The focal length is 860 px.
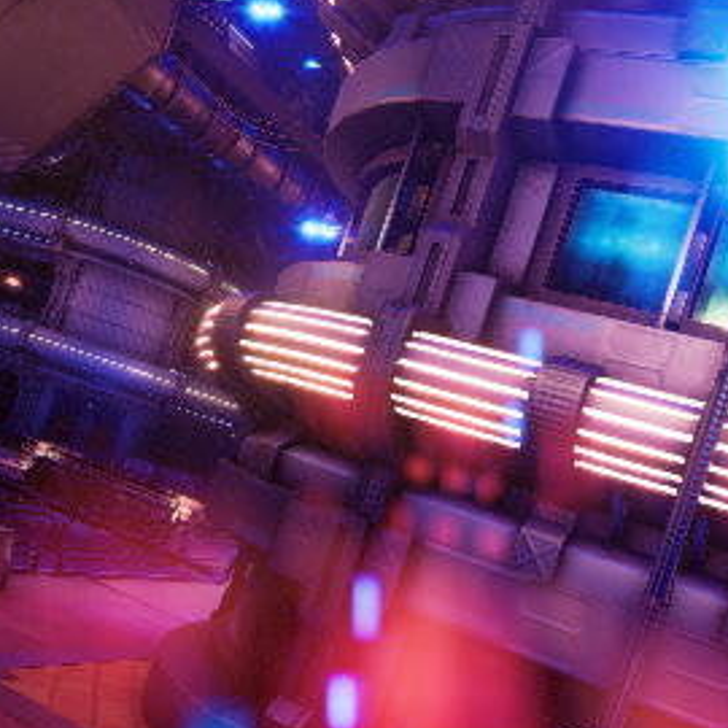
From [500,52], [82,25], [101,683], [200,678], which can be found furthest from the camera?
[82,25]

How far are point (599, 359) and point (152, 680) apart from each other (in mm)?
6269

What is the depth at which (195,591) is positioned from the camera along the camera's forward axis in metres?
17.3

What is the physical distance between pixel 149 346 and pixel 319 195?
35.9 feet

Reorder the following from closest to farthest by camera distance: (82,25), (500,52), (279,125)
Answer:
1. (500,52)
2. (82,25)
3. (279,125)

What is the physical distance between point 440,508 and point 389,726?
88.7 inches

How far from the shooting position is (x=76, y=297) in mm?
36411

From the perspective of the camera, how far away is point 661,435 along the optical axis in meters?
6.17

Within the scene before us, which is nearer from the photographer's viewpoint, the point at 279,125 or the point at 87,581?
the point at 87,581

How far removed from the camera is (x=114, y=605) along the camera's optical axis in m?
14.3

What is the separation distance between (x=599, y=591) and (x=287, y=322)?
3724 mm

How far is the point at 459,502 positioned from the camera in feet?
25.4

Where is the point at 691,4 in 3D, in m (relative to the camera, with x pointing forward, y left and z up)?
(8.06, -2.97, 3.14)

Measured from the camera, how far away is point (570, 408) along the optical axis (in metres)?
6.45

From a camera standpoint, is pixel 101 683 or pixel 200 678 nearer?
pixel 200 678

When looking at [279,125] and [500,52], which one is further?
[279,125]

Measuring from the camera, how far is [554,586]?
278 inches

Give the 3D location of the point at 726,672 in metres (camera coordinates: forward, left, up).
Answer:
(6.23, -2.85, -2.43)

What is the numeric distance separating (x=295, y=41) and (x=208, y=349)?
41522 mm

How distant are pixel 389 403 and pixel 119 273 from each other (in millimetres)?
30801

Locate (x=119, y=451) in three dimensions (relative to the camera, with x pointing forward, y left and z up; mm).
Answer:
(36624, 9887, -3895)

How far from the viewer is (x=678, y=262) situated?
746 centimetres

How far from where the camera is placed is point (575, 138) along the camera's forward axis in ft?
27.3
